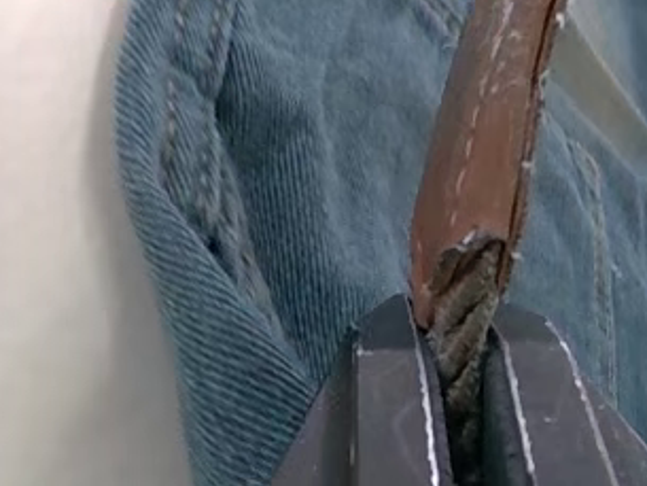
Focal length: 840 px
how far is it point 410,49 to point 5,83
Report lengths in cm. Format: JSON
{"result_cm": 10.3}

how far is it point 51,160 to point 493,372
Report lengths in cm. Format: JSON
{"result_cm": 6.4}

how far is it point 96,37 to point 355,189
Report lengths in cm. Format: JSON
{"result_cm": 5.1}

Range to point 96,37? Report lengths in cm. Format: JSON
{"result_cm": 12.2}

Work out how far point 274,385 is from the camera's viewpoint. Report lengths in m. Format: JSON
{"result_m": 0.111}

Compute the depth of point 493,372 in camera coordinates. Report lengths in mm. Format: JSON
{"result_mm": 76}

